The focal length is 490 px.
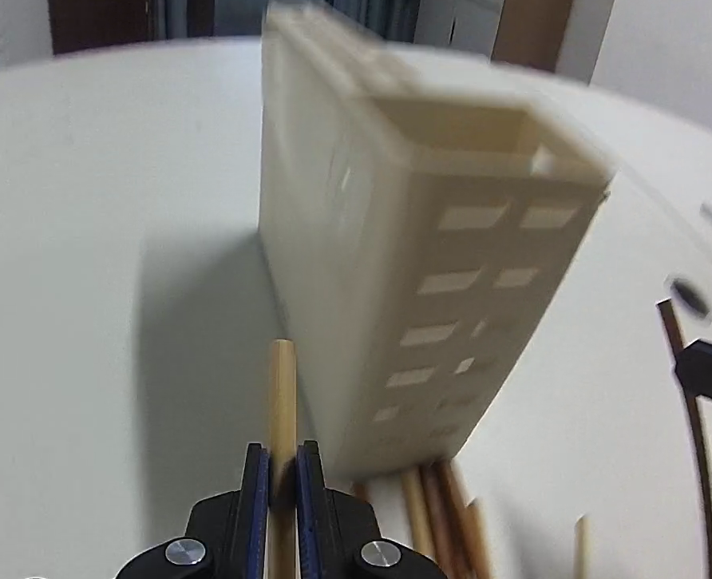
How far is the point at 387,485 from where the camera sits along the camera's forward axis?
19.8 centimetres

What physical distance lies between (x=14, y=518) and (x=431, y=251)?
0.188 m

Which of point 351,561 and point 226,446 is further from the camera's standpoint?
point 226,446

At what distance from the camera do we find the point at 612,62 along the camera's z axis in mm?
1844

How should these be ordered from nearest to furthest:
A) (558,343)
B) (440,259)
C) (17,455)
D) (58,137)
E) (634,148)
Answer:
(440,259)
(17,455)
(558,343)
(58,137)
(634,148)

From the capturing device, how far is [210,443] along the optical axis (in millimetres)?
196

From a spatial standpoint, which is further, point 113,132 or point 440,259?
point 113,132

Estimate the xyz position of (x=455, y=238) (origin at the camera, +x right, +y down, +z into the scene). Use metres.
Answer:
(0.025, -0.013, 0.122)

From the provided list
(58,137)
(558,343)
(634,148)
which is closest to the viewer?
(558,343)

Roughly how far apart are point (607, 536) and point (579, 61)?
2.236 m

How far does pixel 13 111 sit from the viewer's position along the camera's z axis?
0.430 meters

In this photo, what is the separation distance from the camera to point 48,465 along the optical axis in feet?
0.556

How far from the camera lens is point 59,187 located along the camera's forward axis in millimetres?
322

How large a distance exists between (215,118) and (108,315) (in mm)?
265

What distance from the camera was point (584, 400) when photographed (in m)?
0.252

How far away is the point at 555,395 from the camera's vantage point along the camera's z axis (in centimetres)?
25.0

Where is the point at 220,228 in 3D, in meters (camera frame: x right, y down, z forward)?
(-0.086, -0.041, 0.307)

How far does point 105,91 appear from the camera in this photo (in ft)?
1.556

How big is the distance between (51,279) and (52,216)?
7.3 centimetres

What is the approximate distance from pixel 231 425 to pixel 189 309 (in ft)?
0.249

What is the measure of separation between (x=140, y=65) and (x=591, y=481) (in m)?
0.653

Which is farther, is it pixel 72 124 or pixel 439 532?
pixel 72 124

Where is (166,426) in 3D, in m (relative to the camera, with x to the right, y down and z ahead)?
(-0.082, 0.059, 0.198)
